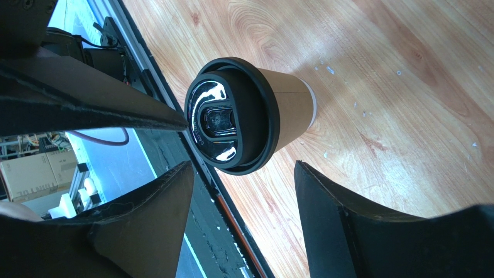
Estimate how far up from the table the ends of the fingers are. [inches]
4.7
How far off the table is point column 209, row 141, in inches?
4.4
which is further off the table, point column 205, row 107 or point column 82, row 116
point column 82, row 116
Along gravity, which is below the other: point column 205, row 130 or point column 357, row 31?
point column 357, row 31
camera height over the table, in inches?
8.8
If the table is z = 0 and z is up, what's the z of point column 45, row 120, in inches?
8.1
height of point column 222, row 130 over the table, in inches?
4.3
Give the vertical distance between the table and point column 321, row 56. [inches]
0.0
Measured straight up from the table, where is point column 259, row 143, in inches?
3.9
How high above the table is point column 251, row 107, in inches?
4.0
